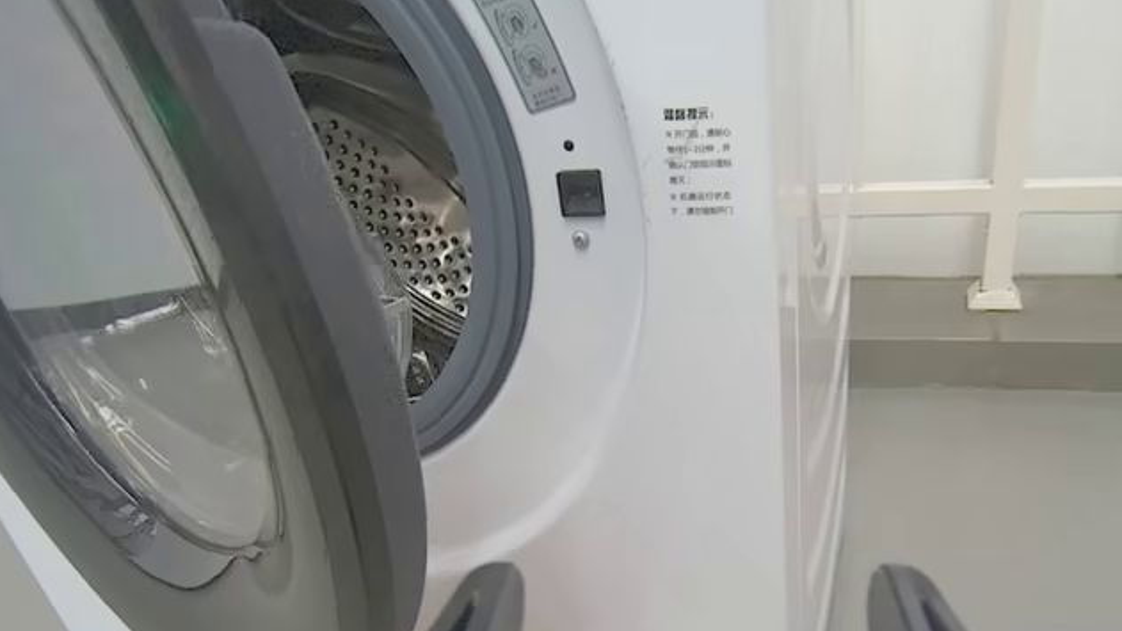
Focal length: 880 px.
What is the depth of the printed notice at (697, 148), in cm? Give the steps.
Real size ≈ 4.7 cm
Edge pixels: (697, 105), (697, 217)
Apparent size = 217 - 105 = 112 px
Distance from the camera = focal length · real size / apparent size = 880 · 4.7 / 112 = 36.9 cm
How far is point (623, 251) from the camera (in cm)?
42.5
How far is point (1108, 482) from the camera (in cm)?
96.7
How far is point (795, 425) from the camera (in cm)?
47.8
